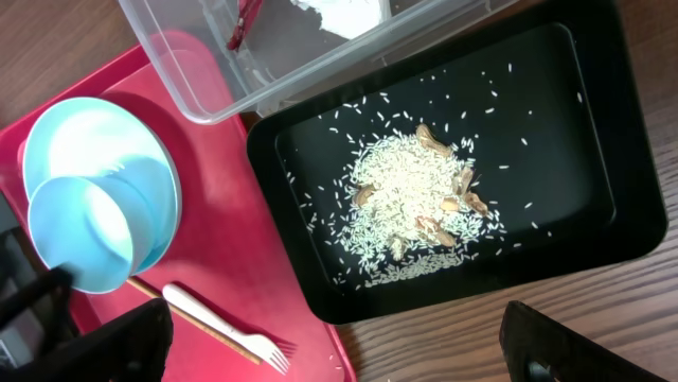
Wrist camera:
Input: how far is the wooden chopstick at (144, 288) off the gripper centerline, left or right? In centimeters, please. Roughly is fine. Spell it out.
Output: Left: twenty-one centimetres.
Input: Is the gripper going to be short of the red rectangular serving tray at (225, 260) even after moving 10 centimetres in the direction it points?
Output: Yep.
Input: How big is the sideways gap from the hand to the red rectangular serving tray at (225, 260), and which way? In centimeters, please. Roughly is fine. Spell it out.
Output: Left: eleven centimetres.
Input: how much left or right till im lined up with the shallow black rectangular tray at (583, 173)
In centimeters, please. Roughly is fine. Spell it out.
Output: Right: nineteen centimetres.
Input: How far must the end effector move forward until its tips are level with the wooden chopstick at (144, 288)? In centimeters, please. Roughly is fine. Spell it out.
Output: Twenty-two centimetres.
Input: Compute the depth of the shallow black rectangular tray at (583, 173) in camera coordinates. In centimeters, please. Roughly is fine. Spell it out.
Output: Twenty-six centimetres.
